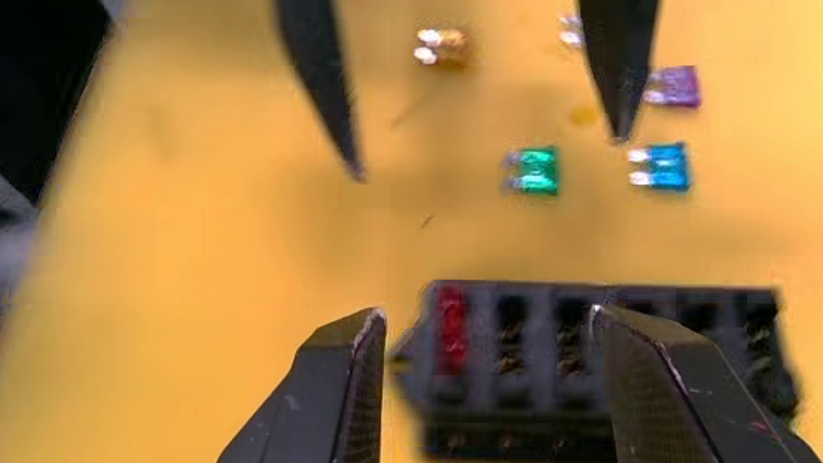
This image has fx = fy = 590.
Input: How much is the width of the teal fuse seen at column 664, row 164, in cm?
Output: Just about 1.6 cm.
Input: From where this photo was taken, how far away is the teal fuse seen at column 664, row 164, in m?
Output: 0.201 m.
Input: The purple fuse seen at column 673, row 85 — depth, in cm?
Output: Around 21.6 cm.
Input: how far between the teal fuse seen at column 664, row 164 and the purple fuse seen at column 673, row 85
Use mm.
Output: About 38 mm.
